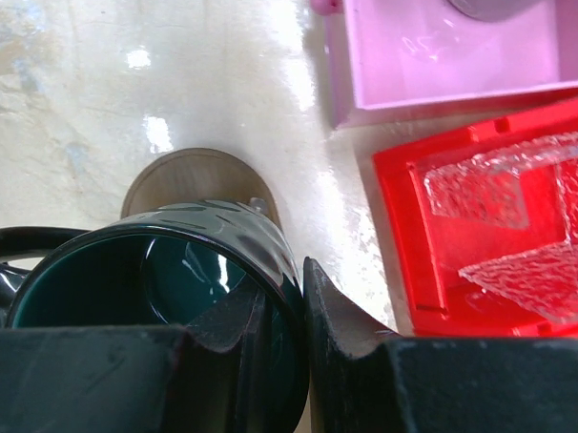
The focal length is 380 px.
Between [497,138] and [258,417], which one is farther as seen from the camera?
[497,138]

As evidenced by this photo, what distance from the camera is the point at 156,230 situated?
9.9cm

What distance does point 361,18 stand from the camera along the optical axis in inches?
10.07

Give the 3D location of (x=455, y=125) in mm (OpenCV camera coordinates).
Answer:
(119, -65, 266)

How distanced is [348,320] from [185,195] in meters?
0.177

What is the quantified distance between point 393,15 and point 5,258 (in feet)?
0.859

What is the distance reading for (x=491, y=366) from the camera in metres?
0.031

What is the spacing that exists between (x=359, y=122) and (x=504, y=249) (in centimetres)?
14.4

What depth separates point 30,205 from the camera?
261 millimetres

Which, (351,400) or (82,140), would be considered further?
(82,140)

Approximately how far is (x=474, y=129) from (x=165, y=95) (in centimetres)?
19.6

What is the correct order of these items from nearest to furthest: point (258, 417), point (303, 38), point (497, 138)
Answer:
point (258, 417) → point (497, 138) → point (303, 38)

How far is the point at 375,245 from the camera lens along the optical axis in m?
0.272

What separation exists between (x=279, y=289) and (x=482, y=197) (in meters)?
0.142

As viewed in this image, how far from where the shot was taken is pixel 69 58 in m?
0.254

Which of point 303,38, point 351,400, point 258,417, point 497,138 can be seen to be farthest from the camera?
point 303,38

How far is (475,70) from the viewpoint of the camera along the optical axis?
26.0 cm

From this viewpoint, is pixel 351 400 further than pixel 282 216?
No

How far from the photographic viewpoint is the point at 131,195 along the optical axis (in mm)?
240

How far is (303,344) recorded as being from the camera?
4.07 inches

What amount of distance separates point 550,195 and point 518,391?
11.70 inches

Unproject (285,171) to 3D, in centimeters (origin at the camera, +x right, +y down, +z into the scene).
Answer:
(-0.2, -3.2, 26.5)

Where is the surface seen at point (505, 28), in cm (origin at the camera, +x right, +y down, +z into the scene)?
(15.0, -13.1, 25.8)
